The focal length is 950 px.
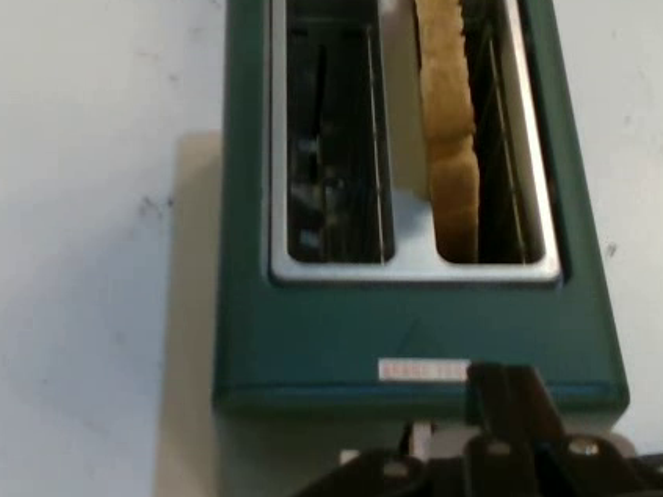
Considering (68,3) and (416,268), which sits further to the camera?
(68,3)

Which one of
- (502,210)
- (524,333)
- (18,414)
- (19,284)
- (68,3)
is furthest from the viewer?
(68,3)

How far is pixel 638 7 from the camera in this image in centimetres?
57.6

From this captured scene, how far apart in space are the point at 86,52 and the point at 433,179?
0.30 metres

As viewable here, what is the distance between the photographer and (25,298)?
45.3 cm

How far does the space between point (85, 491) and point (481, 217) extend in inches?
8.12

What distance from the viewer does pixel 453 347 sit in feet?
0.92

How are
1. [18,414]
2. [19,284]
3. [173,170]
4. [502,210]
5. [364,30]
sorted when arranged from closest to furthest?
[502,210]
[364,30]
[18,414]
[19,284]
[173,170]

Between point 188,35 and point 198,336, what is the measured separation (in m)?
0.19

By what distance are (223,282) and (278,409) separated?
4.5cm

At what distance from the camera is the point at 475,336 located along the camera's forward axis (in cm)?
28.3

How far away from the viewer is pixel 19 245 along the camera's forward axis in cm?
46.8

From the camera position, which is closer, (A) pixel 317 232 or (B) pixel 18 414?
(A) pixel 317 232

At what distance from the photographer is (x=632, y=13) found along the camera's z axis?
0.57 meters

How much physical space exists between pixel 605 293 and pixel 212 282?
0.720ft

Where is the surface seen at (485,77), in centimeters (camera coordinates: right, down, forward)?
(5.9, -6.6, 36.7)

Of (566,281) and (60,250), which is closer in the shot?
(566,281)

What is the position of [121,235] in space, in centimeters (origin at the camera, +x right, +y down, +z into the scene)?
(-10.5, -0.6, 47.4)

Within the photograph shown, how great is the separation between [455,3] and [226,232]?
10.0 centimetres

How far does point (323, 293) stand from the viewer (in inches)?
11.32

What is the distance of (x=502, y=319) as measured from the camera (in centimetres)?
28.7

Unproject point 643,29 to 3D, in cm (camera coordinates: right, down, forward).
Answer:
(18.5, -13.1, 56.8)

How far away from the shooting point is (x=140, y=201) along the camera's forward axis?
19.09 inches
